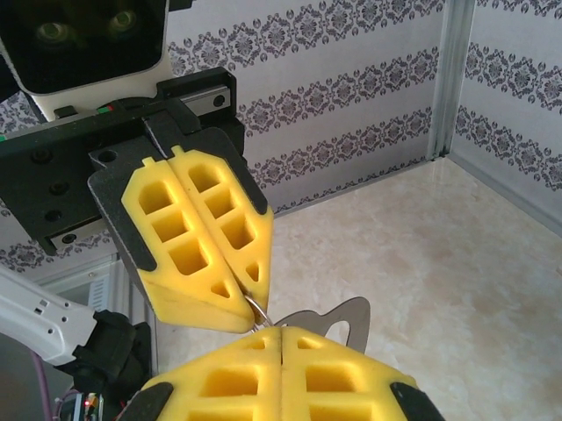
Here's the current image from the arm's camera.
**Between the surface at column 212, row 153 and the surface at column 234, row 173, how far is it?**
1.1 cm

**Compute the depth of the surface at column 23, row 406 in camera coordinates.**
53.0 cm

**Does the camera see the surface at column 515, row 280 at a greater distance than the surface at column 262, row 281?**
Yes

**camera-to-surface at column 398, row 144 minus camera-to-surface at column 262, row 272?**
71.6 cm

